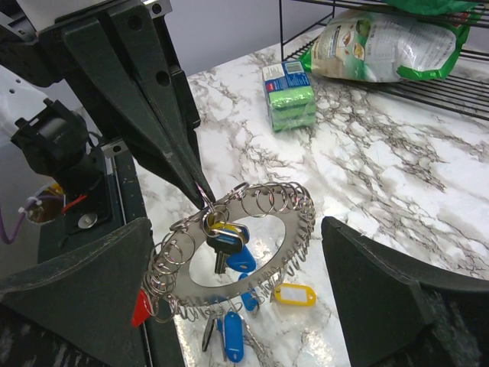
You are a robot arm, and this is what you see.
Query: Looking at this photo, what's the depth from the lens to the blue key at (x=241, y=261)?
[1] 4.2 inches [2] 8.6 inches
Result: [2] 8.6 inches
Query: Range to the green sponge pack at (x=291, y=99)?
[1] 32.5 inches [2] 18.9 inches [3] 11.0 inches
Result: [2] 18.9 inches
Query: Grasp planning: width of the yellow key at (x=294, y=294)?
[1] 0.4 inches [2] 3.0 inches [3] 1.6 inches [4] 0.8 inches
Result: [4] 0.8 inches
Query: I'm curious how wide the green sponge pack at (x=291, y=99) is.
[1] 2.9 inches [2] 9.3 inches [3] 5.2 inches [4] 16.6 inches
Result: [1] 2.9 inches
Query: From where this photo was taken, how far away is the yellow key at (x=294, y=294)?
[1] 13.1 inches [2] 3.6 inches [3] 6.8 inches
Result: [1] 13.1 inches
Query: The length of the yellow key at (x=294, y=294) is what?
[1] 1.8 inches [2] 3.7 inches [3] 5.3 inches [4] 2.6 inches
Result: [1] 1.8 inches
